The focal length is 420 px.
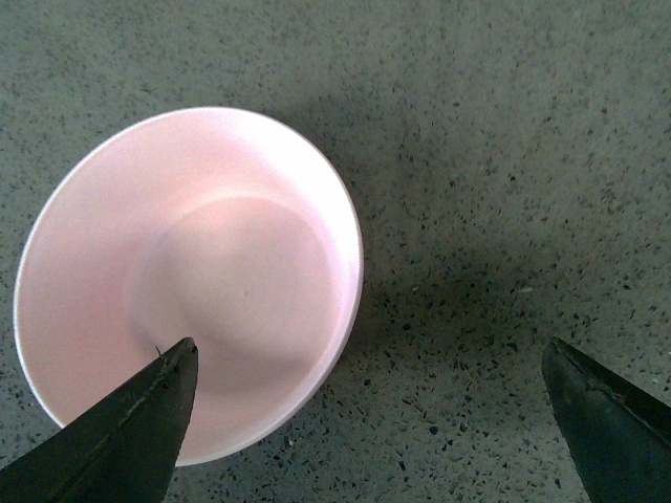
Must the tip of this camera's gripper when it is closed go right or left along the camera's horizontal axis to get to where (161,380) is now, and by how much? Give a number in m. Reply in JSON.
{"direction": "left", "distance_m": 0.042}

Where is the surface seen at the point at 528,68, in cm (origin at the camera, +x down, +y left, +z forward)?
(-8.5, -8.7, 18.6)

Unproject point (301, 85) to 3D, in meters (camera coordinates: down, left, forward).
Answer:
(-0.082, 0.016, 0.199)

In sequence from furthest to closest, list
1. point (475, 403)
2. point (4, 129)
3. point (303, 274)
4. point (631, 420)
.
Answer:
point (4, 129), point (303, 274), point (475, 403), point (631, 420)

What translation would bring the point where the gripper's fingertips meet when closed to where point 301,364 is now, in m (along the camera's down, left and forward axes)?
(0.019, 0.021, 0.059)

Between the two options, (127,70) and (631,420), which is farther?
(127,70)

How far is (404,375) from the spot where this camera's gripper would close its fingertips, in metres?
0.060

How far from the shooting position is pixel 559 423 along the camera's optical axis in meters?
0.095

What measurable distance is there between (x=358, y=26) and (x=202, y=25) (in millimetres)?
84

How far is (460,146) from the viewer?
0.179 meters

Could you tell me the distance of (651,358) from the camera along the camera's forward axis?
14.5 centimetres

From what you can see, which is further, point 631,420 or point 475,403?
point 475,403

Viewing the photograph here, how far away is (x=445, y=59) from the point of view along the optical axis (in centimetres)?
19.4

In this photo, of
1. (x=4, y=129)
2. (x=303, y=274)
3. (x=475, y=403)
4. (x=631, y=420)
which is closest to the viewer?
(x=631, y=420)

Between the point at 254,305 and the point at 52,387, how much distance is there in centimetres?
7.3

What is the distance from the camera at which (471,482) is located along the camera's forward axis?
0.462ft

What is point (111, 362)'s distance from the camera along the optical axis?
16.0 cm

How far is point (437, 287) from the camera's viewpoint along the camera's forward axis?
16.2cm

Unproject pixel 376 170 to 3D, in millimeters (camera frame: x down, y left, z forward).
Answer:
(-37, -18, 180)

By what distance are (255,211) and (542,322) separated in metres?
0.123

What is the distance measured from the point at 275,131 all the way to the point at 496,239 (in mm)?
94

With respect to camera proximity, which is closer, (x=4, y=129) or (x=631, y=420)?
(x=631, y=420)

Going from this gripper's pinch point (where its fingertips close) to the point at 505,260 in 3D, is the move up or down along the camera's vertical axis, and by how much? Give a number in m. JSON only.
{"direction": "up", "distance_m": 0.021}

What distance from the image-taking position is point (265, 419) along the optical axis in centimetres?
12.8

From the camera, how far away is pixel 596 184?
16.6 cm

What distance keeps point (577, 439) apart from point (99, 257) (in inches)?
6.75

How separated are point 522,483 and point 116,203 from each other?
181mm
